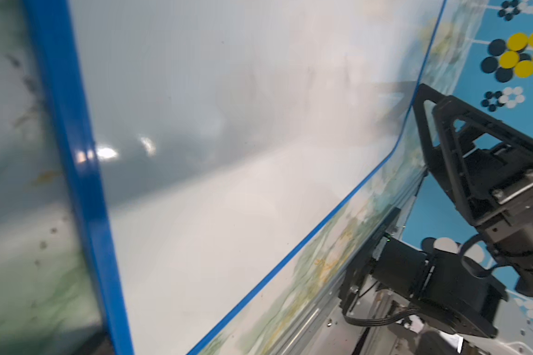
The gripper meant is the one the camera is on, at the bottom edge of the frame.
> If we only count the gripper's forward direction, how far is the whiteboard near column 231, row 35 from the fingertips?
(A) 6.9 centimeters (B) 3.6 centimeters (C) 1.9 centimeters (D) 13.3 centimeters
B
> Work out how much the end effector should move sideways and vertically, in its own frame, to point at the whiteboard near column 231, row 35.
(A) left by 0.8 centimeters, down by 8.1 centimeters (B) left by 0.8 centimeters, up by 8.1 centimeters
B
